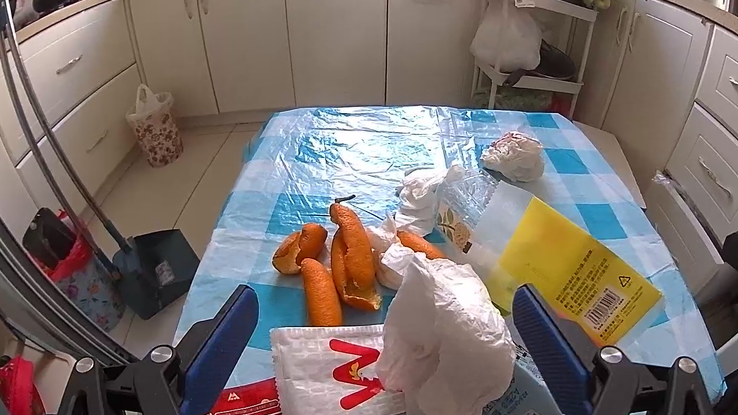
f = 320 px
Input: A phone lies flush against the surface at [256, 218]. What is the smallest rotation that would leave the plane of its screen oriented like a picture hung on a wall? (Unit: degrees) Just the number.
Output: 90
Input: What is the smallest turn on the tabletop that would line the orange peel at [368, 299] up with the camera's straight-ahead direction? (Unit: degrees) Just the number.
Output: 29
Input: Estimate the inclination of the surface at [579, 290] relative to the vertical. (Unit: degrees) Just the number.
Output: 26
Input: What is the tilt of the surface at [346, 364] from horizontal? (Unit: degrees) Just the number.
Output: 24
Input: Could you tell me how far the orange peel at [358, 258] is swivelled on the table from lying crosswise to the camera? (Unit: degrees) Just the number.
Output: 75
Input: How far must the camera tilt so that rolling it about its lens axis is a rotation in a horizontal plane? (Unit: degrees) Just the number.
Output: 47
